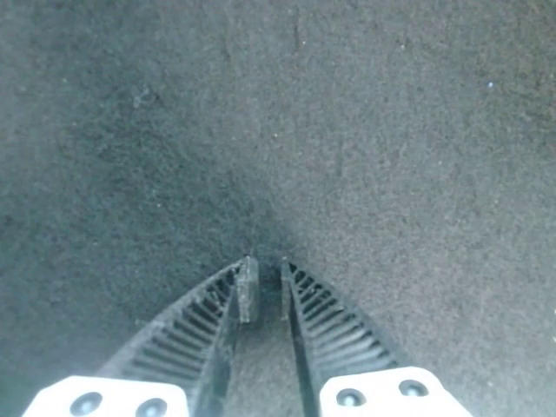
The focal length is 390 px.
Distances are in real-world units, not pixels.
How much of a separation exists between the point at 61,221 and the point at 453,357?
0.442 feet

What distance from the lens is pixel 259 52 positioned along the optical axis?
0.13 m

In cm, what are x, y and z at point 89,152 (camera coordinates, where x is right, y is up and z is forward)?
(-6.5, 1.8, 12.9)

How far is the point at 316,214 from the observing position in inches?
5.12

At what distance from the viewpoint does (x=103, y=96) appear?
0.13 metres

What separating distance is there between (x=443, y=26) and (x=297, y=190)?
0.259 feet

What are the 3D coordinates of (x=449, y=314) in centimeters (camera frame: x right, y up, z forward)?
(5.3, -3.5, 13.0)

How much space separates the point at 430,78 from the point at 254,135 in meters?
0.07

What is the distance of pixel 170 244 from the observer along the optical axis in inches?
5.07

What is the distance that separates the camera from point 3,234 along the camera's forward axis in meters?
0.12

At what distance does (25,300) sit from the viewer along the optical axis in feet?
0.41

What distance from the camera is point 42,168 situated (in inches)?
5.02

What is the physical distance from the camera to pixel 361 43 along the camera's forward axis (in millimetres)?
136

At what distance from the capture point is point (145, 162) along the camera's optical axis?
130 millimetres

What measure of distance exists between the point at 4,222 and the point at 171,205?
0.172ft

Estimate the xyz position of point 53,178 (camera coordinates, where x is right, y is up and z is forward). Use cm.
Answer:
(-7.6, 1.0, 12.8)

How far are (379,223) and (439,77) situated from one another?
5.6 cm

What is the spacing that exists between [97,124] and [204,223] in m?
0.05
